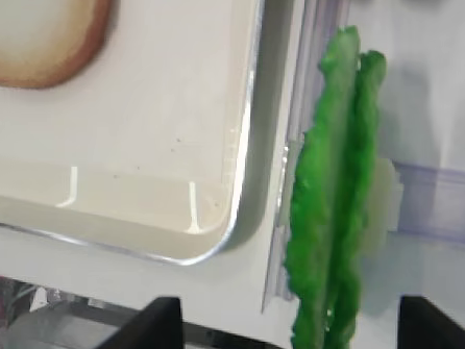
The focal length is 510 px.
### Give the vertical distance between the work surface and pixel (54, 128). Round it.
0 in.

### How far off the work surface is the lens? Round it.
10 in.

